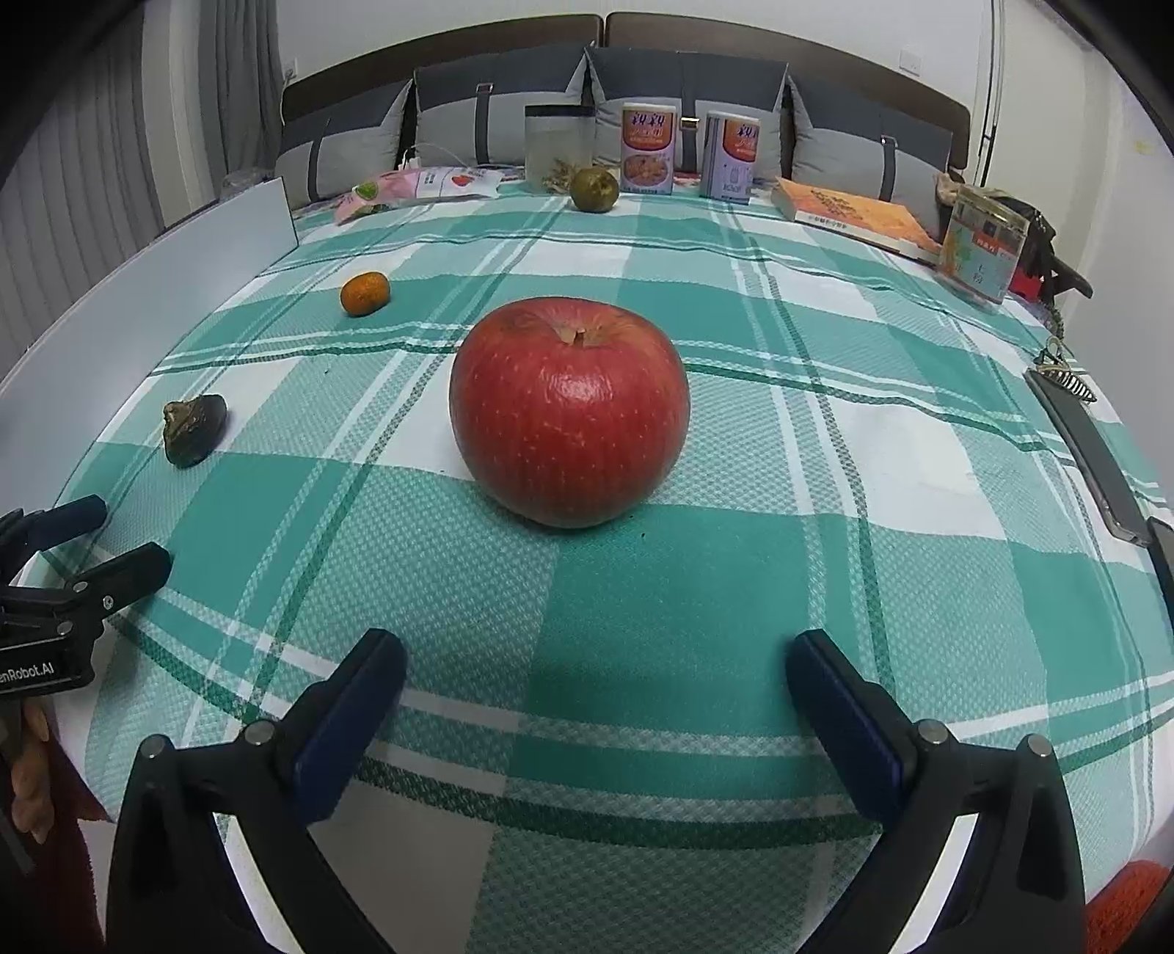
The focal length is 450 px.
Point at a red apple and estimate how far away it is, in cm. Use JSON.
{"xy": [569, 395], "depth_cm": 10.1}
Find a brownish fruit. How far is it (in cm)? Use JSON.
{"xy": [368, 289], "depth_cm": 22.4}
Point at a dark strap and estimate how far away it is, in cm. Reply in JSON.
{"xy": [483, 147], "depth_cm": 97.1}
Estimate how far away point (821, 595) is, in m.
0.118
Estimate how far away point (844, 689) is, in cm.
7.8
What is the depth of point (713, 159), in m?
0.399
